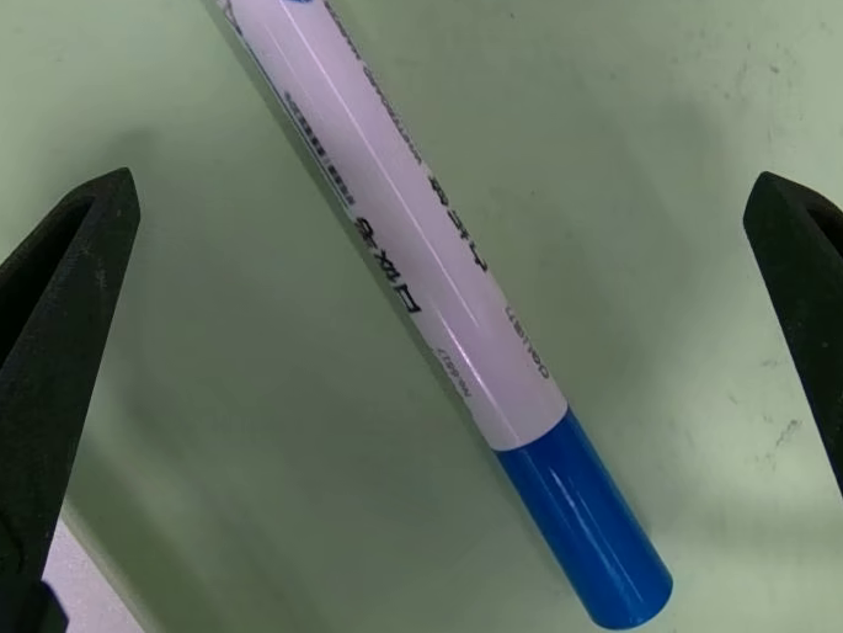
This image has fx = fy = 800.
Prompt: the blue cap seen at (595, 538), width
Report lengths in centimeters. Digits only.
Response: 1.5

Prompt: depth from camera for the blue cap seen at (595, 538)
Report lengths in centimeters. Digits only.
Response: 13.7

